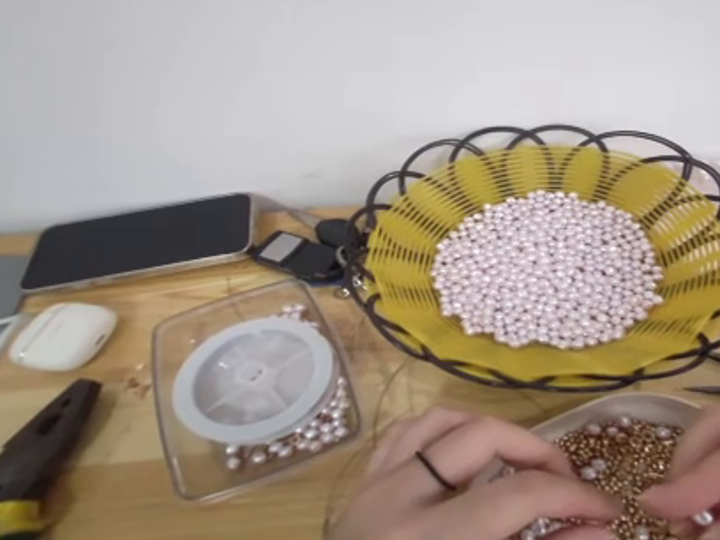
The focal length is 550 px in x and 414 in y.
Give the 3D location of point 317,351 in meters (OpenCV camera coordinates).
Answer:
(-0.020, 0.056, 0.312)

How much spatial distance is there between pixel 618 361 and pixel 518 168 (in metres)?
0.172

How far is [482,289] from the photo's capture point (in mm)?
309

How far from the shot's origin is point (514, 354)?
272mm

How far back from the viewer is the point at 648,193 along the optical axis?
30.3cm

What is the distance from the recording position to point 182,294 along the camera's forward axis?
1.291 ft

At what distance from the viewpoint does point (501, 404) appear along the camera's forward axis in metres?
0.292

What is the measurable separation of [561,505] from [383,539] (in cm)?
5.8

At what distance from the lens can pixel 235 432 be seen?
0.309 m

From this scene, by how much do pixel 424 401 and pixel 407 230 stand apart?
0.124 m

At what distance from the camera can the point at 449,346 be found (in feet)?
0.919

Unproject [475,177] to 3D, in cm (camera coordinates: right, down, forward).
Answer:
(7.4, -7.9, 34.4)

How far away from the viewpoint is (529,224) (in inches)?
13.03

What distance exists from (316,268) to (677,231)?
22.4 centimetres

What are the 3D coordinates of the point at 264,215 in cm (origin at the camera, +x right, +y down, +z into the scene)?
(-6.6, -5.2, 40.8)

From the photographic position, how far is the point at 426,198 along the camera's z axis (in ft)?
1.106

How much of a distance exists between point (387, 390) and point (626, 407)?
123 millimetres
